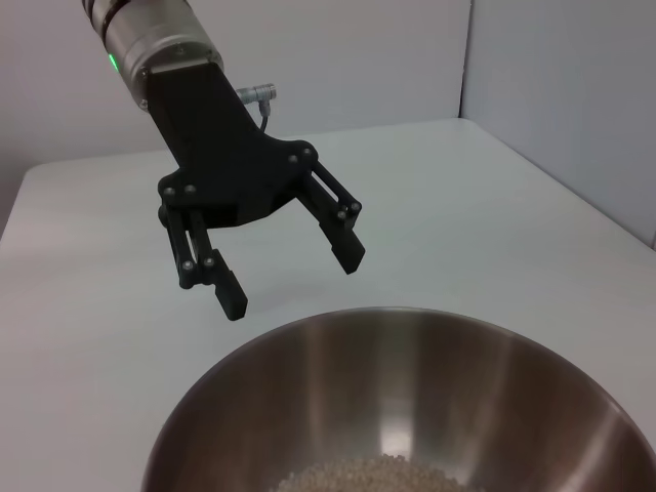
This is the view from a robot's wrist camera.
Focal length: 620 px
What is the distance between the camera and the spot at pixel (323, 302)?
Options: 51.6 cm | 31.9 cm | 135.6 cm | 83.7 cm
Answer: 51.6 cm
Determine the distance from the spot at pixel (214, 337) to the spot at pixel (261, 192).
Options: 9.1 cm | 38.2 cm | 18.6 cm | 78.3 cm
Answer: 18.6 cm
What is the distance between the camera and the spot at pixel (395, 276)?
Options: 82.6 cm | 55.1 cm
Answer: 55.1 cm
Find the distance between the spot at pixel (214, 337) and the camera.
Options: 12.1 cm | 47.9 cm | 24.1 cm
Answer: 47.9 cm
